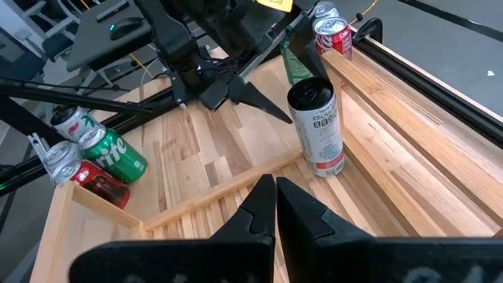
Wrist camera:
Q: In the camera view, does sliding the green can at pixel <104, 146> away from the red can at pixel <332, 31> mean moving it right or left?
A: Left
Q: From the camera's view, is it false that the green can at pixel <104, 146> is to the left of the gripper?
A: No
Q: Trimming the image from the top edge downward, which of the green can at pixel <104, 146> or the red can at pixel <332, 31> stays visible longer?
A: The green can
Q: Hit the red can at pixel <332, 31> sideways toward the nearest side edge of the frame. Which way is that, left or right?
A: Right
